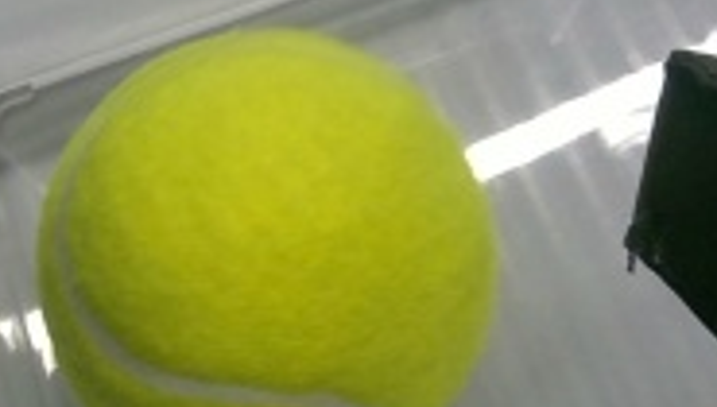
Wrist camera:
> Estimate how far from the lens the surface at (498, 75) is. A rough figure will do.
I'd say 17 centimeters.
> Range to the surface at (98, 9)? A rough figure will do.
Around 17 centimeters.
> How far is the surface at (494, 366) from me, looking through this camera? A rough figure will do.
Around 16 centimeters.
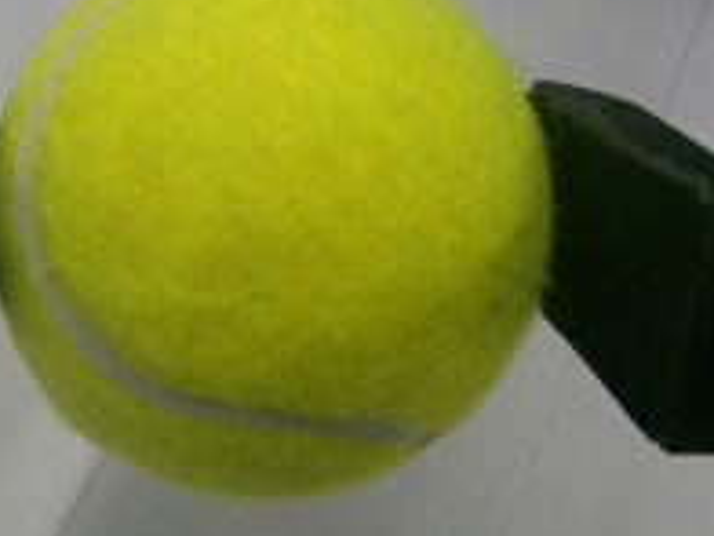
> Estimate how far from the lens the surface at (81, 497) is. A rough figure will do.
I'd say 18 centimeters.
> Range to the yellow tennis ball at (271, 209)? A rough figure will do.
Around 8 centimeters.
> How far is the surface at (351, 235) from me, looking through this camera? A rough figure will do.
Around 8 centimeters.
